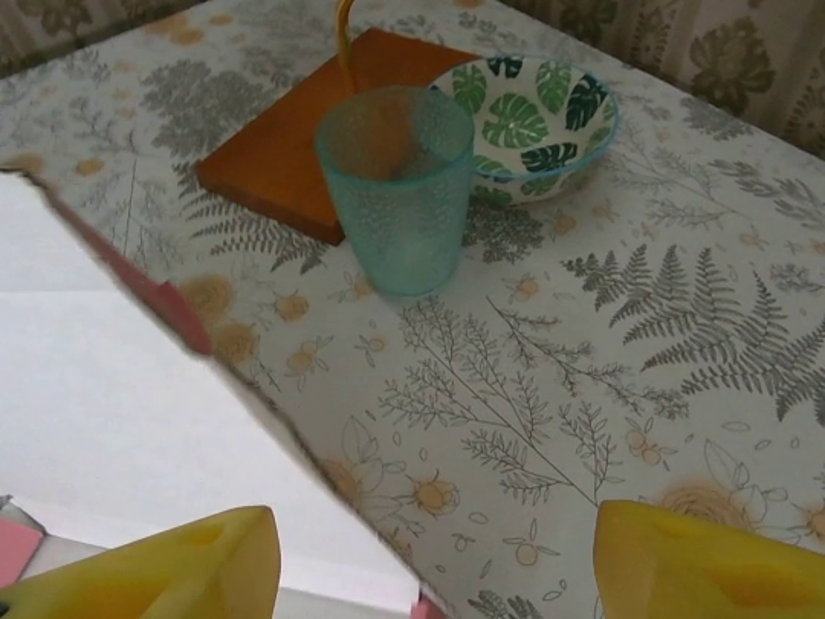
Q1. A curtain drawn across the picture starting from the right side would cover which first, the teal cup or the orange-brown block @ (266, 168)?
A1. the teal cup

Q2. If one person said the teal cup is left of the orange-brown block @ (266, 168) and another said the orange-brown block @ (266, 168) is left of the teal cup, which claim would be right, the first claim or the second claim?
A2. the second claim

